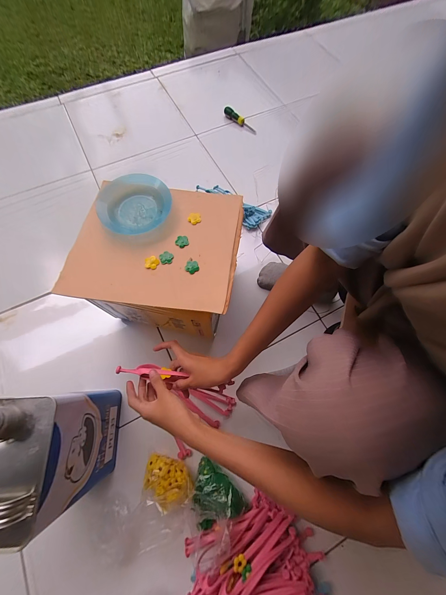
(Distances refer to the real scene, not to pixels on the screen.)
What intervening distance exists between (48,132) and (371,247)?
4.114 feet

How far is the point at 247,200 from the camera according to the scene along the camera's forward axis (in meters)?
1.07

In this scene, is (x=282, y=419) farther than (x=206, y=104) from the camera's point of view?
No

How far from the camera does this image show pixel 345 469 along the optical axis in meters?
0.20

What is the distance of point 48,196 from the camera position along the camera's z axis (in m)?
0.77

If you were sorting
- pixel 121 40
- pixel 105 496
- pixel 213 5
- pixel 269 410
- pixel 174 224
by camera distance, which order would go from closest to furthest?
pixel 269 410 → pixel 174 224 → pixel 105 496 → pixel 213 5 → pixel 121 40

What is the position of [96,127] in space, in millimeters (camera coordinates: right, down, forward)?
(-554, -743, 999)

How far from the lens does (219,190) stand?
72.8 centimetres

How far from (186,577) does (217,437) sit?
1.290 ft

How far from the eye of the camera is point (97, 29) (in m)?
1.45

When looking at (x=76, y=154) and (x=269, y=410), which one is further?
(x=76, y=154)

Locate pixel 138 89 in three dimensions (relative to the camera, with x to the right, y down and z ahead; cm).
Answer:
(-34.7, -85.7, 94.4)

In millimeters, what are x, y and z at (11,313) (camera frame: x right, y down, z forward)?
(-553, 41, 599)

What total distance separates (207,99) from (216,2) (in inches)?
17.49

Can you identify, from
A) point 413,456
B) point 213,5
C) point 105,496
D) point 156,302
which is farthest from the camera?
point 213,5

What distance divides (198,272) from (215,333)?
24.2cm

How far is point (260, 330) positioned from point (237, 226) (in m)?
0.19

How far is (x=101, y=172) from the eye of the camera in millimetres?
789

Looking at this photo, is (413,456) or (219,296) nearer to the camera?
(413,456)

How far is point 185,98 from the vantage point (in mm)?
941

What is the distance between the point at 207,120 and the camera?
44.74 inches

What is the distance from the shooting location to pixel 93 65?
53.48 inches

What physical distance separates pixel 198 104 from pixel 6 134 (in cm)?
77.2
